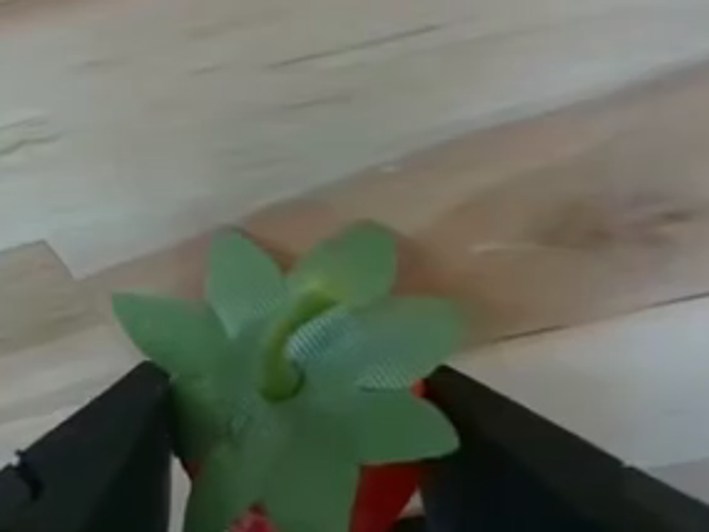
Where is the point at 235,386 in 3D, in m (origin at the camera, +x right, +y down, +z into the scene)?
(-0.015, 0.014, 0.096)

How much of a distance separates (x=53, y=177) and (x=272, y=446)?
1.56 inches

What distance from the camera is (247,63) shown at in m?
0.078

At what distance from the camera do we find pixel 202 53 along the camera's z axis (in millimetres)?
77

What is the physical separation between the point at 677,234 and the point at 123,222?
0.220ft

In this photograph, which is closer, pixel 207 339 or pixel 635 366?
pixel 207 339

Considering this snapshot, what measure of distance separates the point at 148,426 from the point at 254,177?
0.029m

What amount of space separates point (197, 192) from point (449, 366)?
0.132 ft

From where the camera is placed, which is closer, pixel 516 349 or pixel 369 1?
pixel 369 1

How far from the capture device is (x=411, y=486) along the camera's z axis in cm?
10.4

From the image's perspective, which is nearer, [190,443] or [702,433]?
[190,443]

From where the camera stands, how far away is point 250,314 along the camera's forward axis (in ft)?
0.316

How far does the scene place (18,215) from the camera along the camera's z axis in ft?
0.288

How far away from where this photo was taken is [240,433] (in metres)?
0.094

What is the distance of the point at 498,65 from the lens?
83 mm

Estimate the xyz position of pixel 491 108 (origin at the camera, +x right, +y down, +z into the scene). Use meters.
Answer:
(0.014, -0.016, 0.087)

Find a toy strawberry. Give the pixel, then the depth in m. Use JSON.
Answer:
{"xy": [292, 399], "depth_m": 0.095}

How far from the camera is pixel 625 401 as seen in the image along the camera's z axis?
13.2 cm
